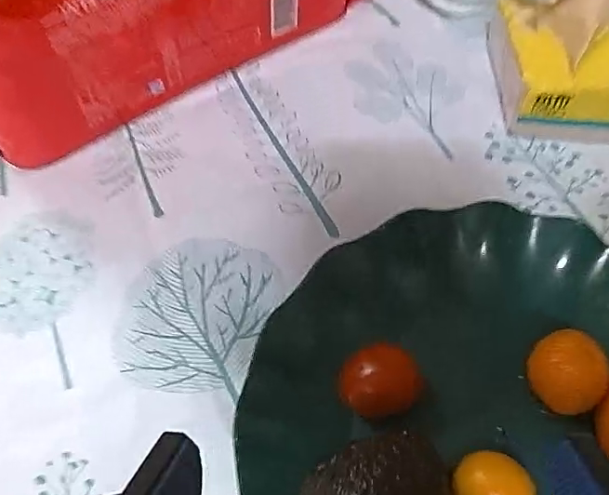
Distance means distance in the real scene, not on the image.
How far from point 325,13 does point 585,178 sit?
0.22m

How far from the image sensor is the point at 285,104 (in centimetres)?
37.8

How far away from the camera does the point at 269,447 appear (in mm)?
241

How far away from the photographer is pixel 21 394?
0.28 meters

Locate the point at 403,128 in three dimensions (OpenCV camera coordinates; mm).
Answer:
(62, -77, 359)

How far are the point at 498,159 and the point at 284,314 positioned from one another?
6.82 inches

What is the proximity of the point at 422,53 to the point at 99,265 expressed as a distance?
267 millimetres

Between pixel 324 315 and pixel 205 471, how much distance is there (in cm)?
9.5

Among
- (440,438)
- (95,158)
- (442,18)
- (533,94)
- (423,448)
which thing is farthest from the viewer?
(442,18)

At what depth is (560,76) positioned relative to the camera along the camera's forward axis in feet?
1.02

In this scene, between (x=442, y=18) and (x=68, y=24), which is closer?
(x=68, y=24)

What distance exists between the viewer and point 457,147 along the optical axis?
1.142 ft

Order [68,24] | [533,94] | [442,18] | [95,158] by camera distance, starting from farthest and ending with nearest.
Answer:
[442,18] > [95,158] > [533,94] > [68,24]

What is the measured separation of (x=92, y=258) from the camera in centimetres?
32.5

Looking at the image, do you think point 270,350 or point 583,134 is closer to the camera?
point 270,350

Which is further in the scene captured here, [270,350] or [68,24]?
[68,24]

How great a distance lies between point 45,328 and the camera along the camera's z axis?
30.3 centimetres

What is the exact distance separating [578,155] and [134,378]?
0.990 ft

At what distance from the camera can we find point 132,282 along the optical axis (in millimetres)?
314

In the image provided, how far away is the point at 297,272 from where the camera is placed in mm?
310

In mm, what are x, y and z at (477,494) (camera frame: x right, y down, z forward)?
(69, 101, 210)

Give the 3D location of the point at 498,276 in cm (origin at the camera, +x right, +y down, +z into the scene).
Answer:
(10.1, 1.5, 28.5)

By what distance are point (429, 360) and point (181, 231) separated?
15.9cm
